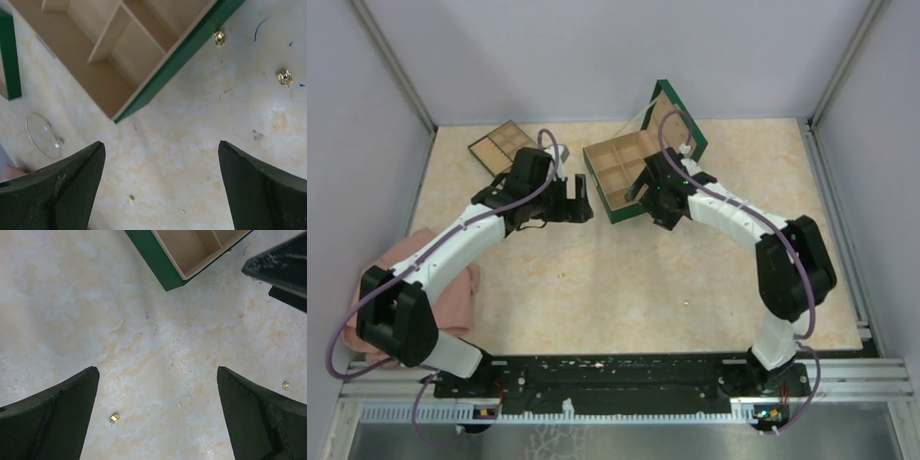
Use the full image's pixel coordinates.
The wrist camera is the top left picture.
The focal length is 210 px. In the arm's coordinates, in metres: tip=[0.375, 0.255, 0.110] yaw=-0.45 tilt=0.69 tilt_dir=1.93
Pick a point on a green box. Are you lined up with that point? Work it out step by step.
Green box: at (181, 49)
Where the gripper would land if it went straight down: (206, 106)
Gap right in the picture ≈ -0.005 m
Gap up in the picture ≈ 0.062 m
Picture right, in the arm's axes = (cos(yaw), sin(yaw)) = (cos(-0.45), sin(-0.45)) = (0.900, -0.435)
Picture up, in the arm's axes = (-sin(yaw), cos(yaw)) = (0.435, 0.900)
Move = gap right * picture right + gap up * picture up = -0.005 * (0.900, -0.435) + 0.062 * (0.435, 0.900) = (0.022, 0.058) m
New position = tip + move = (0.375, 0.255) + (0.022, 0.058) = (0.397, 0.313) m
Length of the move = sqrt(0.022^2 + 0.058^2) = 0.062 m
Lined up (within 0.02 m)? 0.062 >= 0.02, so no
